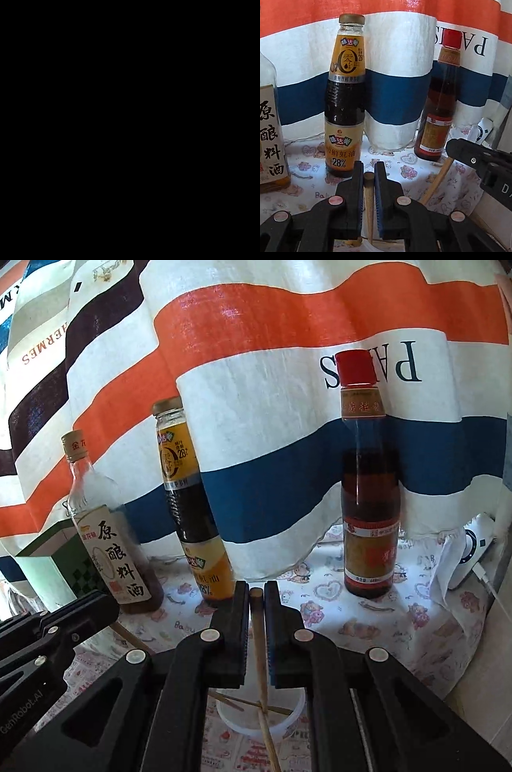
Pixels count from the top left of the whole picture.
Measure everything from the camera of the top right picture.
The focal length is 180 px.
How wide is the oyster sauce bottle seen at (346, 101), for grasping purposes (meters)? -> 0.051 meters
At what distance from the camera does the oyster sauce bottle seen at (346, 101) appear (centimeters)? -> 22.9 centimeters
